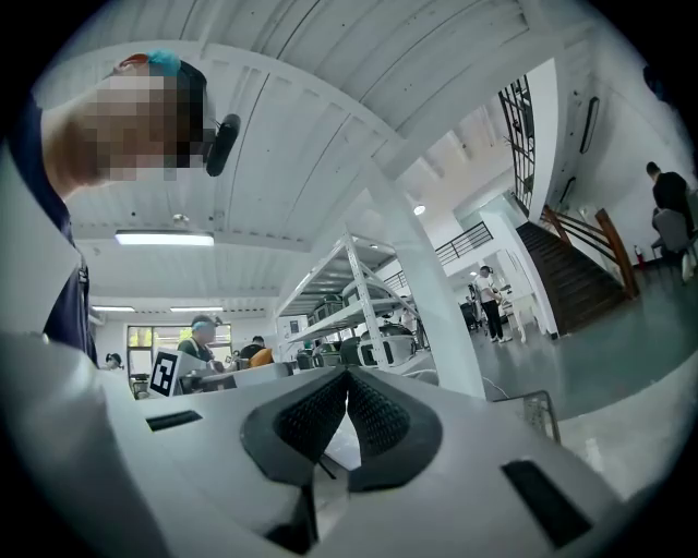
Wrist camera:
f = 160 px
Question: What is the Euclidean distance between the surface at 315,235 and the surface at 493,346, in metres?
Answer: about 3.61 metres

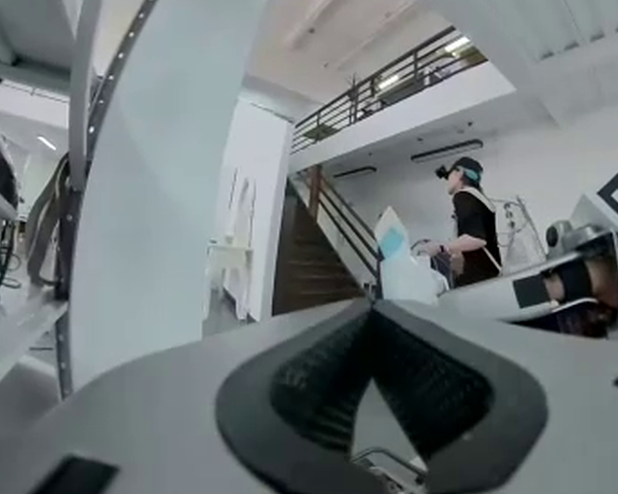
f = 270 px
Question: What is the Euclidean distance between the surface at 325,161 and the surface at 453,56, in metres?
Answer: about 2.67 metres

